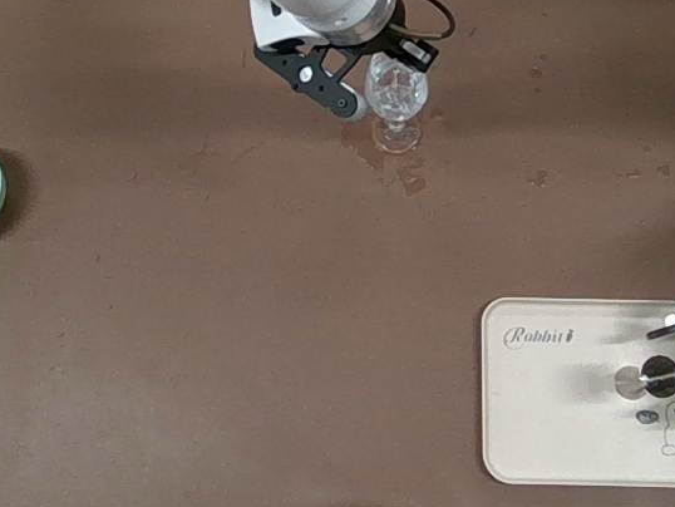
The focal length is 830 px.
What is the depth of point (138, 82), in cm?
118.0
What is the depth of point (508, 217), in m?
1.100
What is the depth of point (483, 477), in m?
0.985
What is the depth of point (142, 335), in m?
1.049
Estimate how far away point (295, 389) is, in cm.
102.7
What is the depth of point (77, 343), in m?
1.054
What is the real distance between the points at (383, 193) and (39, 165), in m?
0.479
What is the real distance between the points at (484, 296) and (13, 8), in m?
0.804
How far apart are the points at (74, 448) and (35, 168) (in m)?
0.376
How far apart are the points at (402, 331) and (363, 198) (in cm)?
18.2
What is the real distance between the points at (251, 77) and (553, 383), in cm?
57.9
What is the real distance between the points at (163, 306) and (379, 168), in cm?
33.5
